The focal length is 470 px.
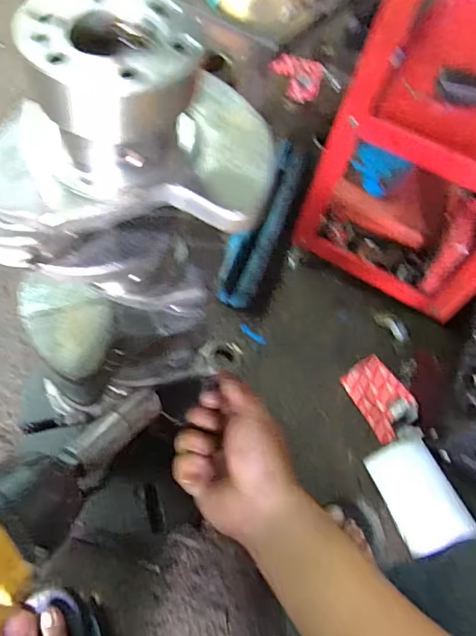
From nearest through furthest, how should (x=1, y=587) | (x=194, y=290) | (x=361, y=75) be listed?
(x=1, y=587)
(x=194, y=290)
(x=361, y=75)

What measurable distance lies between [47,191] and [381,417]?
2.629 ft

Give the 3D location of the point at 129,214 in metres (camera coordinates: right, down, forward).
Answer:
(-0.056, -0.053, 0.232)

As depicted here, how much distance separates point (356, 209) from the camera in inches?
40.50

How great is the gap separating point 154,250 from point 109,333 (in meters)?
0.098

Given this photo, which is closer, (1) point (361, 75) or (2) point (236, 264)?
(1) point (361, 75)

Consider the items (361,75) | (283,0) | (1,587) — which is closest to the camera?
(1,587)

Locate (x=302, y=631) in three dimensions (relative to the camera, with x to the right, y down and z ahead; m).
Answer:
(0.039, 0.198, 0.324)

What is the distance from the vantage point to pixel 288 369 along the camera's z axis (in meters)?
0.945

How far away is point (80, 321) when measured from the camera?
347mm

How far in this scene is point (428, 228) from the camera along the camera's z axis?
3.483 feet

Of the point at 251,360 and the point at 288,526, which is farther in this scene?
the point at 251,360

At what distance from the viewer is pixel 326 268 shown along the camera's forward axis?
1.069 m

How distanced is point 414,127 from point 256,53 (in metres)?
0.361

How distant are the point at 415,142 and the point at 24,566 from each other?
0.761 metres

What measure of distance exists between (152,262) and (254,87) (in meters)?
0.852

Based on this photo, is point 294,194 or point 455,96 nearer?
point 455,96

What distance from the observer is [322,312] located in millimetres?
1057

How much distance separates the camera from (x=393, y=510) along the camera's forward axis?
2.682 ft

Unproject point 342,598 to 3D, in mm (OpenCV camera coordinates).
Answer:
(62, 171, 315)

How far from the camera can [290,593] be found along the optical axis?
327 mm

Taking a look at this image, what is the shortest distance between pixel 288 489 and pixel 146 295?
0.546 feet

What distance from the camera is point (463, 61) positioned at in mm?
945
